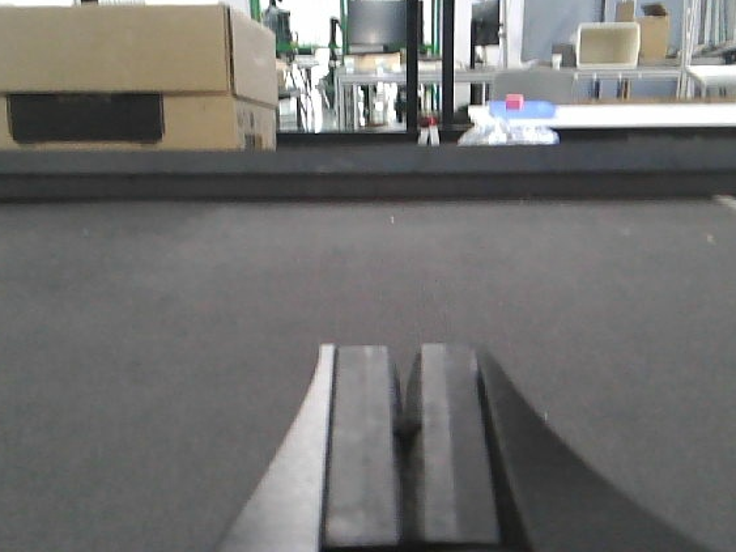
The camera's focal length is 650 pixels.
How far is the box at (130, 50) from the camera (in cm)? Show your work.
Real span ≈ 12.7 cm
Edge pixels: (129, 92), (133, 5)
Apparent span = sqrt((133 - 129)^2 + (92 - 5)^2) = 87 px
Depth = focal length * real span / apparent span = 650 * 12.7 / 87 = 94.9 cm
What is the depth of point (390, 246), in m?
0.773
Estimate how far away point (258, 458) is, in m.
0.392
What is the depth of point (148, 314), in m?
0.600
